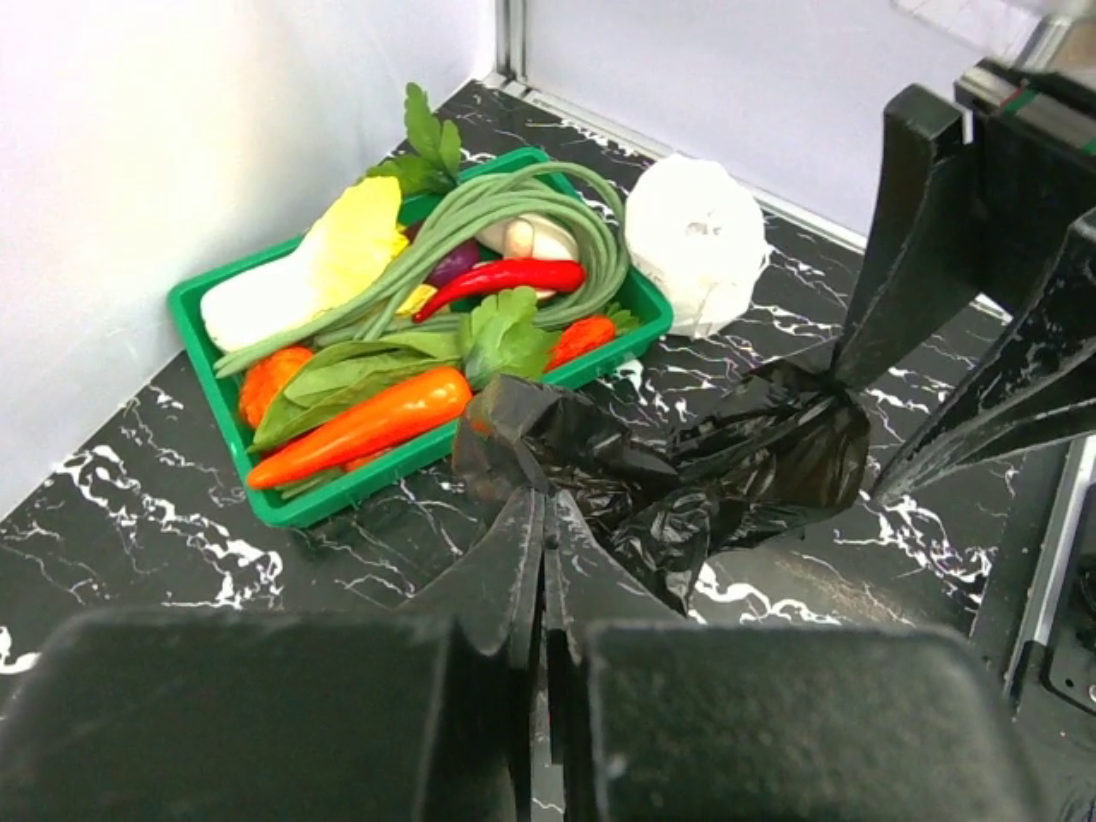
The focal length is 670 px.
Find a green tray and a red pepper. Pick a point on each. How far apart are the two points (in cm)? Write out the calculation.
Green tray: at (637, 295), depth ≈ 59.5 cm
Red pepper: at (557, 274), depth ≈ 59.8 cm
Offset in the image plane ≈ 7.4 cm
Depth offset = 59.8 − 59.5 = 0.3 cm
Total distance = √(offset in the image plane² + depth offset²) = √(7.4² + 0.3²) = 7.4 cm
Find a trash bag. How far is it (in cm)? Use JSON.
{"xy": [797, 440], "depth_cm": 25.1}
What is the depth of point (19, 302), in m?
0.462
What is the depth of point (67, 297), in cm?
49.2
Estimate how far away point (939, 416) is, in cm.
21.3
